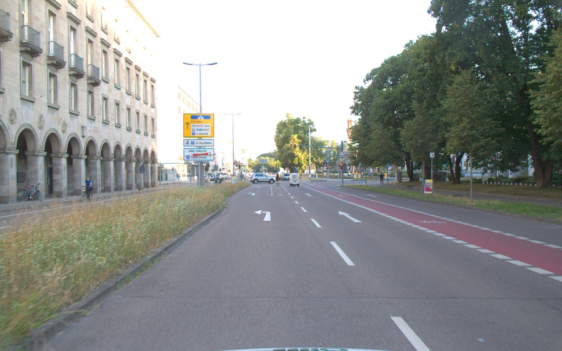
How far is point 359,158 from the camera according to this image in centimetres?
5586

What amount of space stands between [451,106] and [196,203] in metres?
16.4

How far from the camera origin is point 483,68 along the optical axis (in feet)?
92.9

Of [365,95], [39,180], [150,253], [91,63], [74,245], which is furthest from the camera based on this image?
[365,95]

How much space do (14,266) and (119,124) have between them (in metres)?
46.3

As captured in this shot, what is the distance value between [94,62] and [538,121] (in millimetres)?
37353

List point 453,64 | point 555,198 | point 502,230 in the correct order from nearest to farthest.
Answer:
1. point 502,230
2. point 555,198
3. point 453,64

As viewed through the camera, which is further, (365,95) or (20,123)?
(365,95)

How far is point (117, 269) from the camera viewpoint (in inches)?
253

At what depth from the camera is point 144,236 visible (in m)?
8.23

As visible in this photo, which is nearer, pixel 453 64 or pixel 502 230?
pixel 502 230

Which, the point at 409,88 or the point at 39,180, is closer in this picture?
the point at 39,180

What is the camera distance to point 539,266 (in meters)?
8.05

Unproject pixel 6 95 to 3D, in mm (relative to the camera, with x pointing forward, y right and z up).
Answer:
(28245, -16667, 4420)

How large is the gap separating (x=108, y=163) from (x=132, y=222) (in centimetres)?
4012

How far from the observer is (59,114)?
116 ft

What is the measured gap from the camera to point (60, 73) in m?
35.6

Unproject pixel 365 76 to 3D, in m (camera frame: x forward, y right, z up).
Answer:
(56.60, 9.54, 10.94)

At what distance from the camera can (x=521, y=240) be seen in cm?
1138

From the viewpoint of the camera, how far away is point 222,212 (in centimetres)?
1819

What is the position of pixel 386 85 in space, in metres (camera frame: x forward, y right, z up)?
(53.27, 11.42, 9.33)

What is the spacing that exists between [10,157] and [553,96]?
94.4ft

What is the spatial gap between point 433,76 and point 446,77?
198 cm
